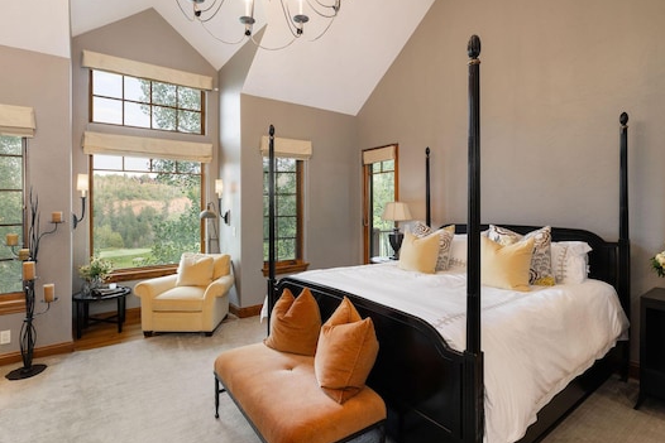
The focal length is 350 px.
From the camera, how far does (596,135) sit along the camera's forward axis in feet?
9.97

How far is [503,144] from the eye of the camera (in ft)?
11.9

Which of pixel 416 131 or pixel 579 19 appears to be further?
pixel 416 131

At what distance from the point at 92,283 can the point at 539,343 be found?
4322mm

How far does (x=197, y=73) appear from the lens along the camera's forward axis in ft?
15.5

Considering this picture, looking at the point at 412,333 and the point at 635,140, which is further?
the point at 635,140

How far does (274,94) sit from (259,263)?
7.42ft

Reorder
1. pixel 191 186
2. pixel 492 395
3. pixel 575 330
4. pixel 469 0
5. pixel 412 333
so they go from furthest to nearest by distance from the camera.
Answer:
pixel 191 186
pixel 469 0
pixel 575 330
pixel 412 333
pixel 492 395

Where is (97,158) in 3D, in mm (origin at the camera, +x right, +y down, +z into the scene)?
(-2881, -778, 4141)

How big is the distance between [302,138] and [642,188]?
3692 millimetres

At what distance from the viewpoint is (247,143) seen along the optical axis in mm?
4403

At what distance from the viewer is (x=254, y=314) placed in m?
4.50

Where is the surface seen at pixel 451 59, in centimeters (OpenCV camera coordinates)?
(140, -191, 408)

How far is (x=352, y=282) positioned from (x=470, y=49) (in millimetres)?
1773

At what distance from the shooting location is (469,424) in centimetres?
159

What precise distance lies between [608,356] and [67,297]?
15.8ft

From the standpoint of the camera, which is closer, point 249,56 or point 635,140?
point 635,140

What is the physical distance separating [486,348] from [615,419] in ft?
5.04

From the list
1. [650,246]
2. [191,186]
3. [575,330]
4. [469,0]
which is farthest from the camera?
[191,186]

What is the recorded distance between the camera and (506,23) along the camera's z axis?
357cm

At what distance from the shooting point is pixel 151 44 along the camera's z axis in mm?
4389

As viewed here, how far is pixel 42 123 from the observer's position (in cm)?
314

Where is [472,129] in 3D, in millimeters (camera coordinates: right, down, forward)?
(628, -418, 1567)
